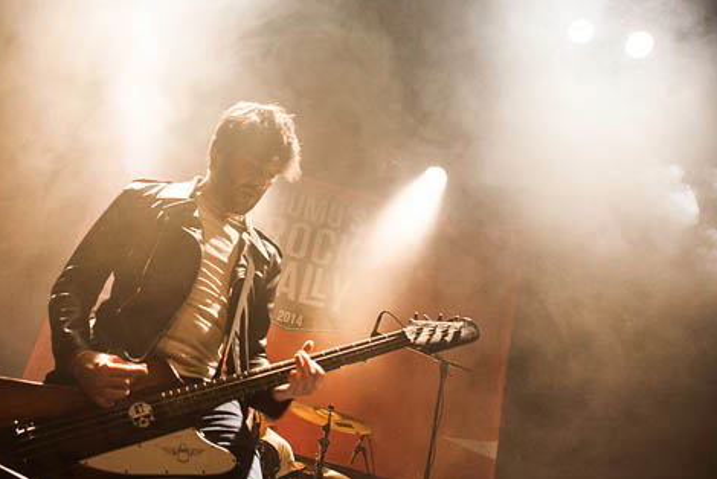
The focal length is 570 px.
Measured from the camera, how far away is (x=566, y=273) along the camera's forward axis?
5082mm

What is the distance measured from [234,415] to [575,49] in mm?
4667

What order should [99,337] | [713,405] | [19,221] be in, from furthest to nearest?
[713,405], [19,221], [99,337]

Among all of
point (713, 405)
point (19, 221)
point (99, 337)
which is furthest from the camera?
point (713, 405)

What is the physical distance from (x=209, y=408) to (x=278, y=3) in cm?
402

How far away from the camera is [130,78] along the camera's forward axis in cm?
446

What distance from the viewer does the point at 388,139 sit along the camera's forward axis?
507 cm

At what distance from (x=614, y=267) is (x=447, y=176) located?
5.36 ft

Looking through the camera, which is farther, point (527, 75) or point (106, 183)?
point (527, 75)

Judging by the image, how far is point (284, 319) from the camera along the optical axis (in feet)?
14.5

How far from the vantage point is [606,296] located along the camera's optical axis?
5072 mm

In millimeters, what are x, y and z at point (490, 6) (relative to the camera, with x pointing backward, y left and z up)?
(-5172, -1222, 2167)

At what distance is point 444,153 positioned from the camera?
5141mm

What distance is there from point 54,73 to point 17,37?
0.35 m

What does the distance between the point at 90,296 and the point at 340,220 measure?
2.90 metres

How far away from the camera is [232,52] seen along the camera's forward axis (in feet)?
15.7

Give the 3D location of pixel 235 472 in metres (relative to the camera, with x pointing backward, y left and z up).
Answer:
(-1.90, 0.41, -0.75)

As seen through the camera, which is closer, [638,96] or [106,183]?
[106,183]

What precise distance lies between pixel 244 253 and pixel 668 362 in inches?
162

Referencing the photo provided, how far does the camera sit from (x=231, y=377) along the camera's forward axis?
6.56ft

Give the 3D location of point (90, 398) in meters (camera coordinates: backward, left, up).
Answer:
(-1.74, 0.83, -0.49)

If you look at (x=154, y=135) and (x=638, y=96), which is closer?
(x=154, y=135)

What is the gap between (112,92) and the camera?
4379mm
